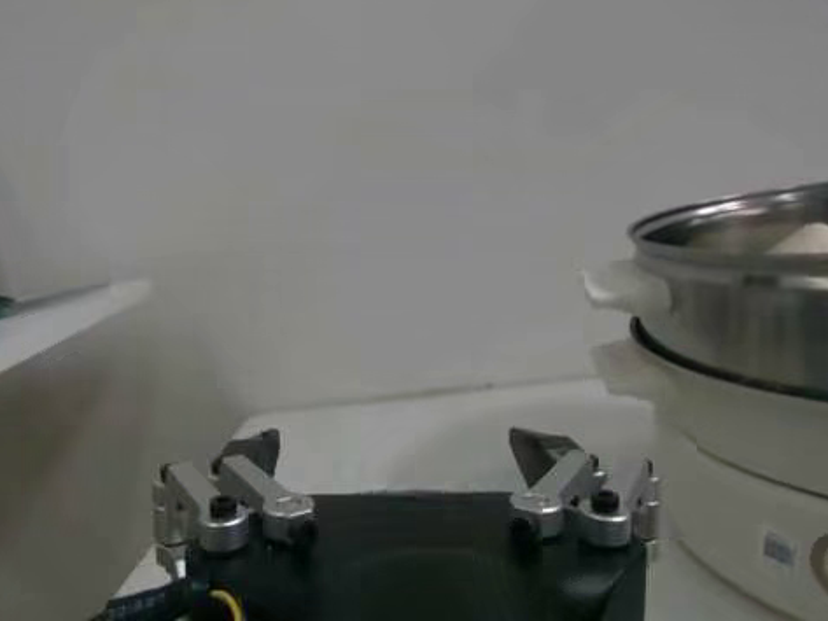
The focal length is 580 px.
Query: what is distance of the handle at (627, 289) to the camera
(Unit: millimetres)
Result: 365 millimetres
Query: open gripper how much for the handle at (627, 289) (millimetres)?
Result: 50 millimetres
